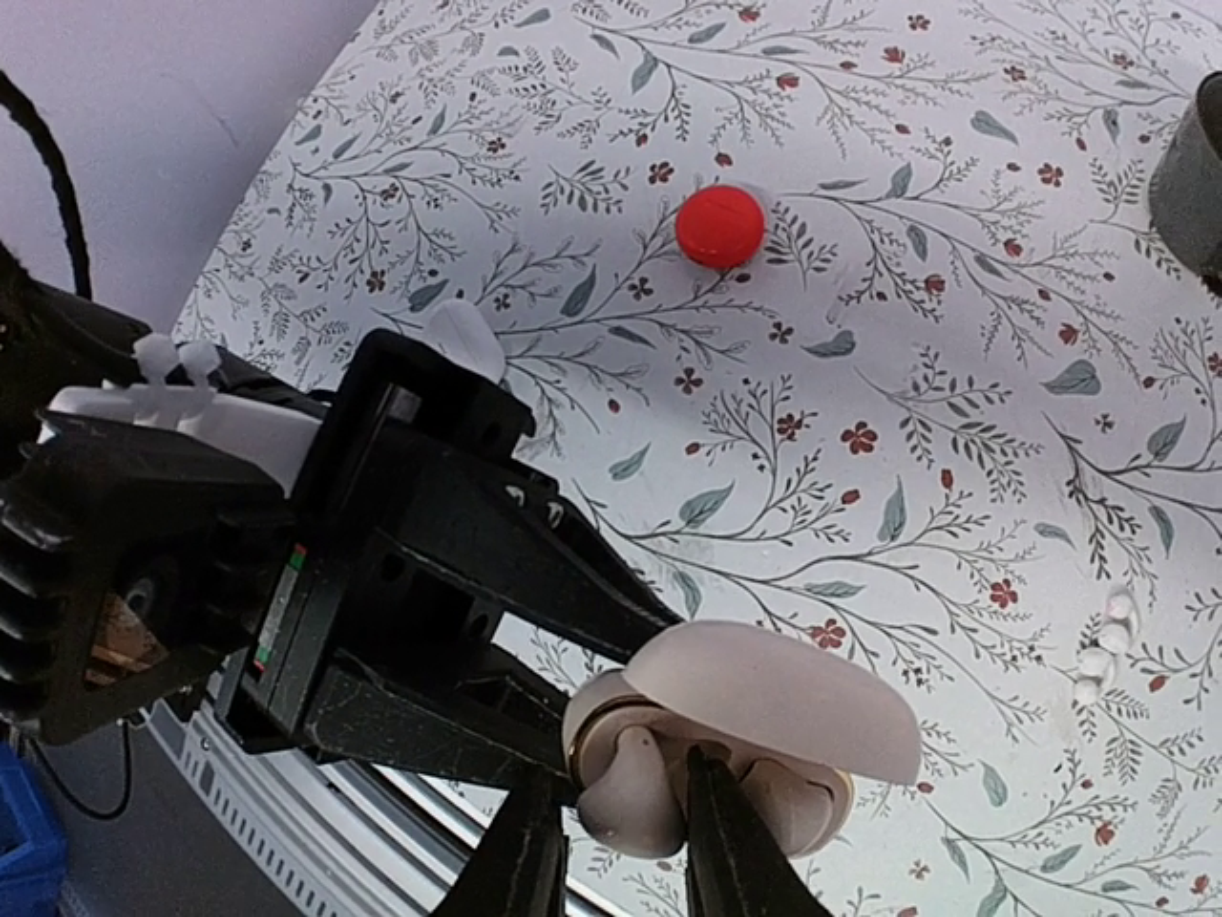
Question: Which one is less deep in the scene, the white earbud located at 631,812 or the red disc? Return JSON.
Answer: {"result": "white earbud"}

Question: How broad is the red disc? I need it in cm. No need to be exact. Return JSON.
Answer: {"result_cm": 5}

